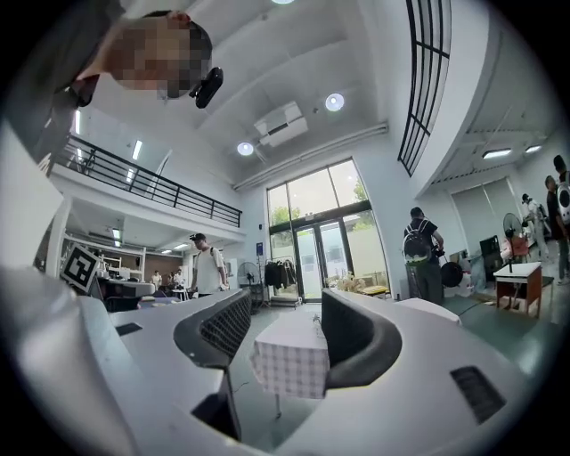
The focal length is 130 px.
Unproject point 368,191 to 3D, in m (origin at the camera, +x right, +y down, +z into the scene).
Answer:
(2.305, -0.945, 3.307)

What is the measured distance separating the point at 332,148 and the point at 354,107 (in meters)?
1.522

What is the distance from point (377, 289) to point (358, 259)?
1267mm

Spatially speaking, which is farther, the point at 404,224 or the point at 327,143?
the point at 327,143

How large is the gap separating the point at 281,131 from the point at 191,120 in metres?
3.096

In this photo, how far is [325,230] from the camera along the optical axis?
3862mm

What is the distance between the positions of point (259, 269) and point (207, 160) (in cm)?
417.5

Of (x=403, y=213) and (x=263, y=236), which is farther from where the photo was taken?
(x=263, y=236)

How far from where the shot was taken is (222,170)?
467.2 cm

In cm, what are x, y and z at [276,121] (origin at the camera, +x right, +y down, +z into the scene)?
(-22.5, -276.6, 305.4)

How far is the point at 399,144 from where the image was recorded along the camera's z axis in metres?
2.666

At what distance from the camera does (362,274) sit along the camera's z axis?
10.103 ft

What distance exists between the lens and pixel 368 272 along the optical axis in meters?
3.030

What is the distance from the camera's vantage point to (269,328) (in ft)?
2.570

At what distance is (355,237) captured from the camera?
340.6 cm

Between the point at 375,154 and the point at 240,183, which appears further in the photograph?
the point at 240,183

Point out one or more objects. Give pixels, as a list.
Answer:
- table (289, 359)

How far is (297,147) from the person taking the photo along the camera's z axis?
14.624ft
